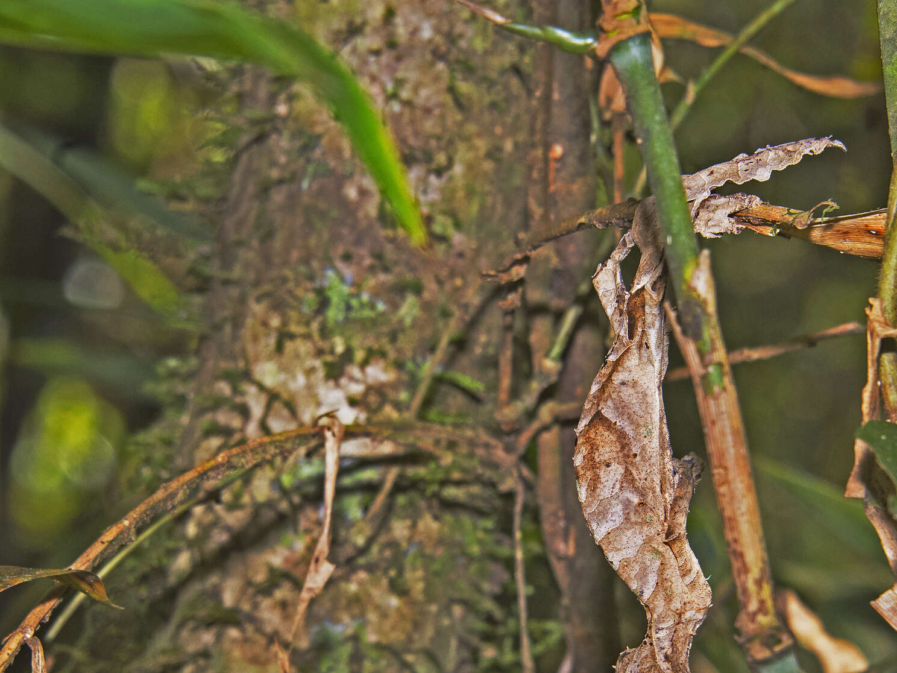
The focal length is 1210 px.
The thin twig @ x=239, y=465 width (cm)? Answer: 0.3
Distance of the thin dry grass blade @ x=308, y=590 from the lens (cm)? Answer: 16.7
